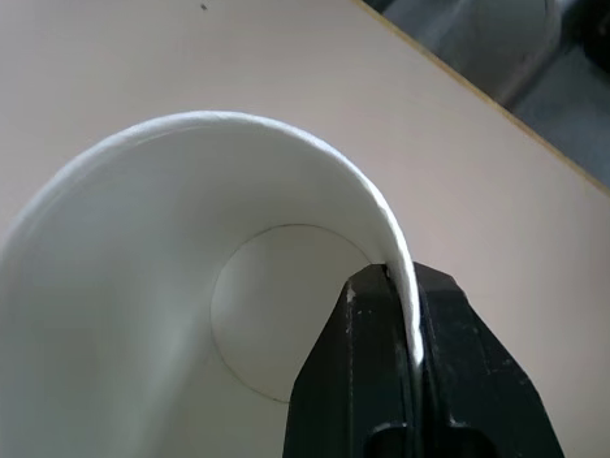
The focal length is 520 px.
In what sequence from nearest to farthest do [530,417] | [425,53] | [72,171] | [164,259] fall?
[530,417] → [72,171] → [164,259] → [425,53]

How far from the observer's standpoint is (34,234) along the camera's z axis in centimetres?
8.0

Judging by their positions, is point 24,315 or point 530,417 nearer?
point 530,417

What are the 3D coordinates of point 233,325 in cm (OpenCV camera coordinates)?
(-2.0, 2.7, 14.5)

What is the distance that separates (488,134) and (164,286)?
18.7 cm

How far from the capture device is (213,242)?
0.134 meters

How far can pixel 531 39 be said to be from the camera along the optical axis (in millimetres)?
390

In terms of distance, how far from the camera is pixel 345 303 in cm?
7.3

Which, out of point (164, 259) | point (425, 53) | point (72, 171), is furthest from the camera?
point (425, 53)

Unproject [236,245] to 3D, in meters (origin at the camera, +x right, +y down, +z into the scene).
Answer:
(-0.019, 0.004, 0.141)

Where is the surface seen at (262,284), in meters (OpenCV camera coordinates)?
(-0.012, 0.015, 0.143)

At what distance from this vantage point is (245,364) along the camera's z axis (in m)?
0.143

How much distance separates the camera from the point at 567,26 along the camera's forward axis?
37.6 cm

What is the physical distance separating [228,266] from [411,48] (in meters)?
0.180

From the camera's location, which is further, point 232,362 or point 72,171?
point 232,362

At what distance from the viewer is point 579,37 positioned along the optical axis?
0.395 metres

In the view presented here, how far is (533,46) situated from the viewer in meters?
0.393

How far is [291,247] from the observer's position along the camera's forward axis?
0.140 meters

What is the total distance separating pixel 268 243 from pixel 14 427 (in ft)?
0.249

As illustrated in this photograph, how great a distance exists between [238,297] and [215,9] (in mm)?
202

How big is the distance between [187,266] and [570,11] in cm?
36.8

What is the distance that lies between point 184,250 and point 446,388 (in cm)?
8.4

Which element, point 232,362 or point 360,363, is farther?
point 232,362
